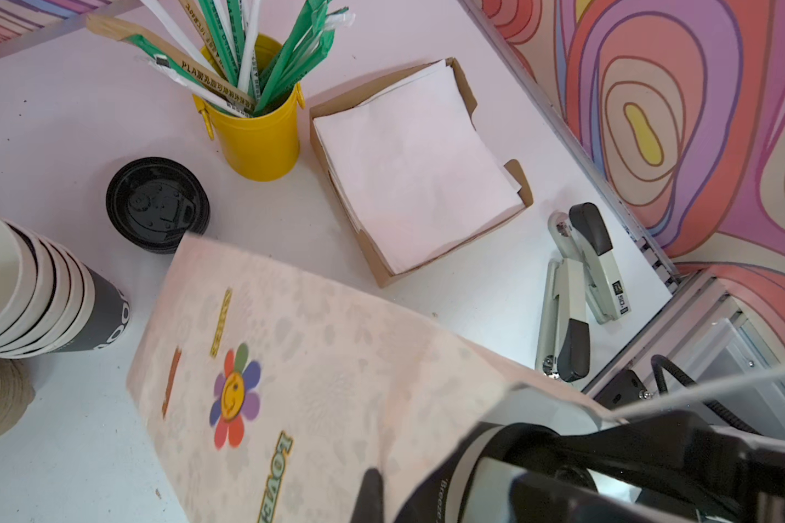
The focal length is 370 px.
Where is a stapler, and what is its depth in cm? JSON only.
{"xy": [584, 275], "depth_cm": 49.1}
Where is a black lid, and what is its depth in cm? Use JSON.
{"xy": [157, 197], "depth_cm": 39.5}
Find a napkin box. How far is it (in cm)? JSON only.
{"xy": [358, 95], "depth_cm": 45.0}
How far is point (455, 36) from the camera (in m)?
0.555
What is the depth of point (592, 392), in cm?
47.5
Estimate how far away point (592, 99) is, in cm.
56.0
